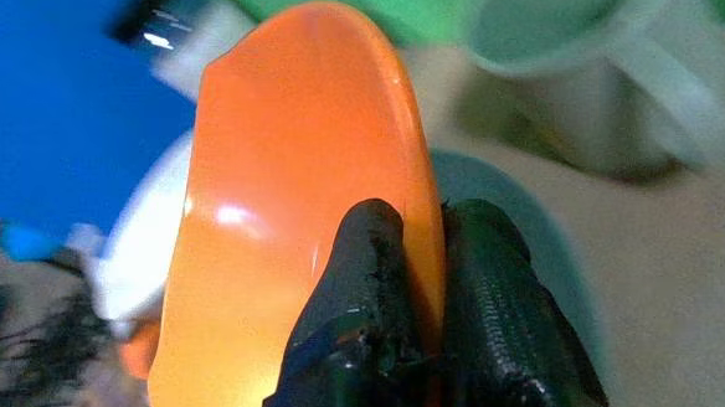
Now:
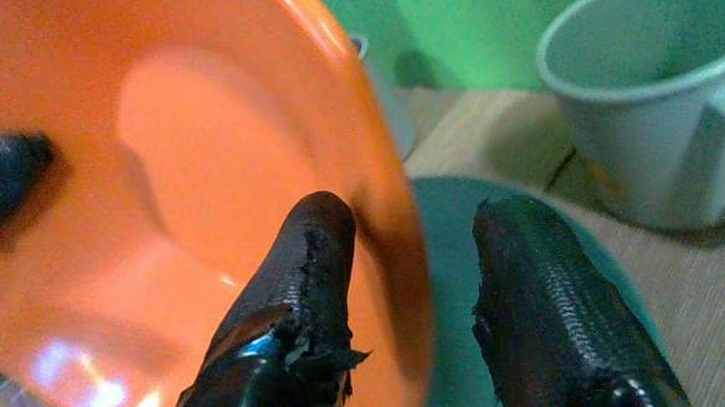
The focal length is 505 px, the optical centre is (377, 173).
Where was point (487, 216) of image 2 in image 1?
on the gripper
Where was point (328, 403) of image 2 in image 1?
on the gripper
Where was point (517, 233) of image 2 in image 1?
on the gripper
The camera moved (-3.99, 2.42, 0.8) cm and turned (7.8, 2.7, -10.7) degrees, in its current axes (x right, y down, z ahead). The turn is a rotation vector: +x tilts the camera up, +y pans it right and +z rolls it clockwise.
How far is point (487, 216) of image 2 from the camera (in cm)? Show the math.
Same point in image 1: it moves with the camera, so can't triangulate
Estimated depth: about 9.0 cm
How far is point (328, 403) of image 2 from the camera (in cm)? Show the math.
Same point in image 1: it moves with the camera, so can't triangulate
Estimated depth: about 6.4 cm
